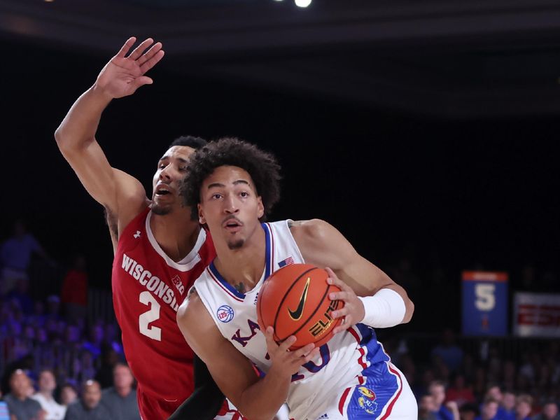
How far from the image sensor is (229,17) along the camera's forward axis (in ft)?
41.9

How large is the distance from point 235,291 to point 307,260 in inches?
11.6

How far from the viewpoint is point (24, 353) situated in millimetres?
10500

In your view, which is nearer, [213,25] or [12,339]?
[12,339]

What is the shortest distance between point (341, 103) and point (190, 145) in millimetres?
12520

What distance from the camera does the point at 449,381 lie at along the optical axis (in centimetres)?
1217

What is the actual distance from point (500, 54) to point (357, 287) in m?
12.3

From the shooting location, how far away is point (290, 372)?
338 centimetres

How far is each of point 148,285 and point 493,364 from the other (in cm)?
925

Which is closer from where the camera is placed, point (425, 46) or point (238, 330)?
point (238, 330)

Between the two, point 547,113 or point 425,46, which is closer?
point 425,46

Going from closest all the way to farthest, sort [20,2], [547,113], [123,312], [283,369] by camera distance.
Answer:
[283,369]
[123,312]
[20,2]
[547,113]

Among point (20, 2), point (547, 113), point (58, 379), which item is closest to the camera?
point (58, 379)

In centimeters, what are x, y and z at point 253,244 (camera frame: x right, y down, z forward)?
(-10, 13, 365)

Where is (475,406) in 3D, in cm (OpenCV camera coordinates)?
(203, 203, 1012)

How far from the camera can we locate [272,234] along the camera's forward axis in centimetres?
372

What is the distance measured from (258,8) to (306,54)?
1.01 m

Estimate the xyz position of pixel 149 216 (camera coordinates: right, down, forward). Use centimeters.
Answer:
(-58, 3, 432)

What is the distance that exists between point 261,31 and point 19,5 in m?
3.10

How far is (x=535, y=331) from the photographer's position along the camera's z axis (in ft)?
45.5

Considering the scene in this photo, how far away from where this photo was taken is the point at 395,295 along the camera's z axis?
3.63m

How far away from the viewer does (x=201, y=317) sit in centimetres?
365

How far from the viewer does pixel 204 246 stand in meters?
4.34
